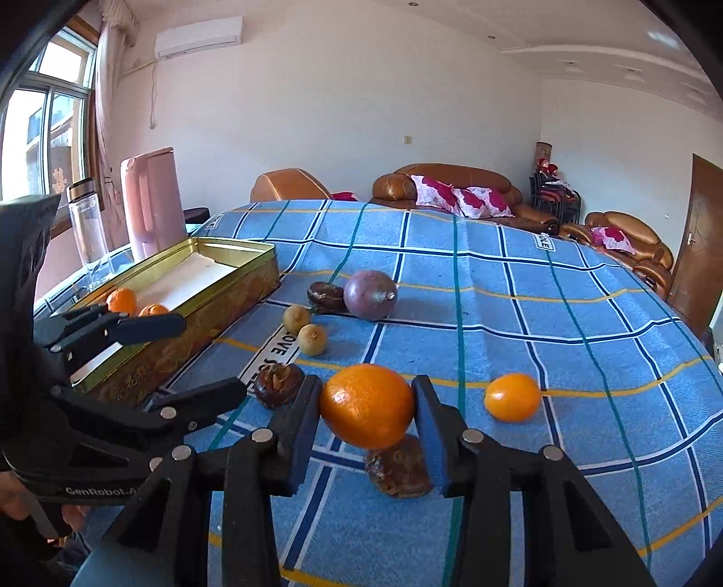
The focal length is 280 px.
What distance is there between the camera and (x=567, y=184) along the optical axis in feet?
9.072

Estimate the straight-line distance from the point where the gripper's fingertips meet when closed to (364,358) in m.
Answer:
0.100

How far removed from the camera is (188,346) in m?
0.217

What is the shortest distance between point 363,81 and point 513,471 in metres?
2.995

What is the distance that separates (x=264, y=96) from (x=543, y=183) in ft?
11.571

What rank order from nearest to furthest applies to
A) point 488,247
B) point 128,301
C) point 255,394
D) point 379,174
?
point 255,394
point 128,301
point 488,247
point 379,174

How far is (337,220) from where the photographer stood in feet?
1.456

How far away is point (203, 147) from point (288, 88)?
0.913 m

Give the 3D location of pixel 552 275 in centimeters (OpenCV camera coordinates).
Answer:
(27.1, -5.1, 33.2)

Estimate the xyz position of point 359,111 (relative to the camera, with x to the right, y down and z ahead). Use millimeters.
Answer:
(-47, -1929, 2182)

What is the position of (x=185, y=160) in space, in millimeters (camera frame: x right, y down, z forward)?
(-1566, -1317, 1776)

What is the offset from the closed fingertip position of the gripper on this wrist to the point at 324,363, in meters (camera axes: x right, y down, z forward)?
(-0.034, 0.007, 0.094)

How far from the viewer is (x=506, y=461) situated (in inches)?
2.38

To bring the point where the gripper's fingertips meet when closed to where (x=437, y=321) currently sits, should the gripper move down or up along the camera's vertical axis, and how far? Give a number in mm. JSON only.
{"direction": "up", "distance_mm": 26}

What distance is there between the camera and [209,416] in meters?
0.105

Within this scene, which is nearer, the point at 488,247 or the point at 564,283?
the point at 564,283

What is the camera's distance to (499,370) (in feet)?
0.690

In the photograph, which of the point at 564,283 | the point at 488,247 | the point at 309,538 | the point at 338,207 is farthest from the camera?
the point at 338,207

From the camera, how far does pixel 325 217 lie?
45.0 centimetres

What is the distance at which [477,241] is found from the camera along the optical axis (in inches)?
15.12

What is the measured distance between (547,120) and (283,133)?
390.0 cm

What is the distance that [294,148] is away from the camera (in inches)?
84.91

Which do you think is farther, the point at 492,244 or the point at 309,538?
the point at 492,244

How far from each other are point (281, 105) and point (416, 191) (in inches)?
58.80

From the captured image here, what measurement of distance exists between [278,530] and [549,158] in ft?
15.826

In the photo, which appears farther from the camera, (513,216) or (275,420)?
(513,216)

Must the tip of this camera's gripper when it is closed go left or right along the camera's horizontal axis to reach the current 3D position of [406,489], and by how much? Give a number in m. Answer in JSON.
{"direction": "right", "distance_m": 0.020}
